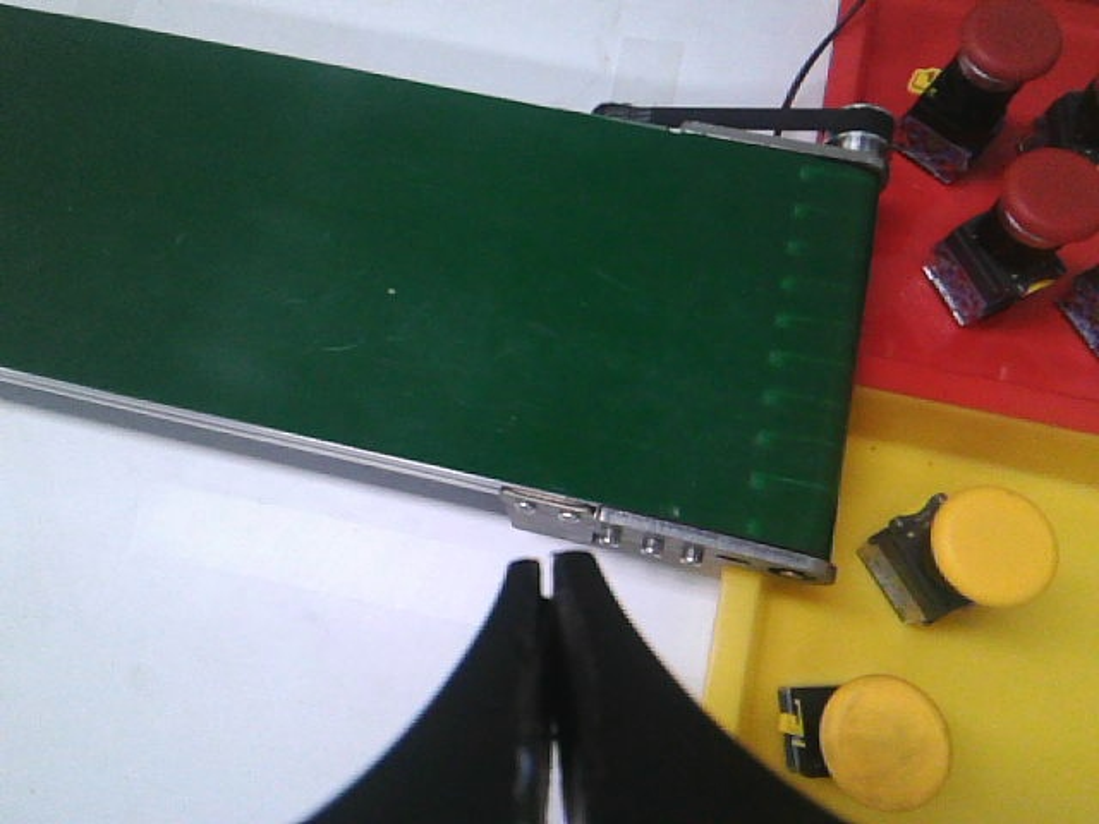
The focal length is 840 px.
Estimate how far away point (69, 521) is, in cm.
35.9
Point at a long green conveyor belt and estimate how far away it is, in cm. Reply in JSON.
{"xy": [589, 318], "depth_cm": 30.4}
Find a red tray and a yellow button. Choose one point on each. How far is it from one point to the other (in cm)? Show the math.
Red tray: pixel (1020, 364), depth ≈ 36.2 cm
Yellow button: pixel (883, 730), depth ≈ 25.4 cm
Offset in the image plane ≈ 15.1 cm
Depth offset = 36.2 − 25.4 = 10.8 cm
Total distance = √(offset in the image plane² + depth offset²) = √(15.1² + 10.8²) = 18.6 cm
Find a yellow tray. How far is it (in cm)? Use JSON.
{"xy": [1008, 677], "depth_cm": 32.6}
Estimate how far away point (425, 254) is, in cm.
31.4
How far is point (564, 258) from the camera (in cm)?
31.2
